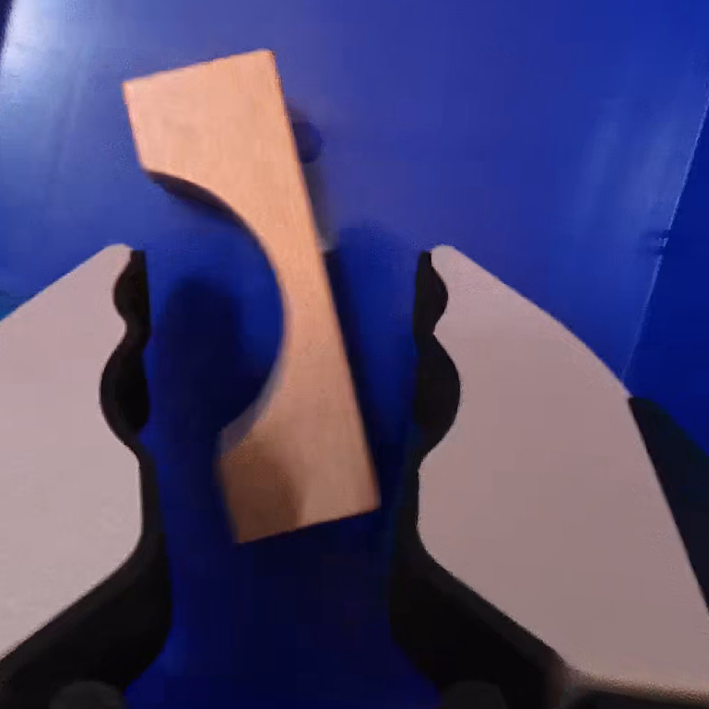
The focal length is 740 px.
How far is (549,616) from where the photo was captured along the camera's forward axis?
0.071 metres

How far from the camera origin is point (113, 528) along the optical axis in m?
0.074

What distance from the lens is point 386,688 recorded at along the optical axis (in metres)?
0.199

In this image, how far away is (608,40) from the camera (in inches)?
6.96

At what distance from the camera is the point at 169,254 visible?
0.168 metres

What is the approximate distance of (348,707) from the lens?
0.647 feet

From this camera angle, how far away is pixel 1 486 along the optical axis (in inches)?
3.03

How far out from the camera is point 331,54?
16.6 cm
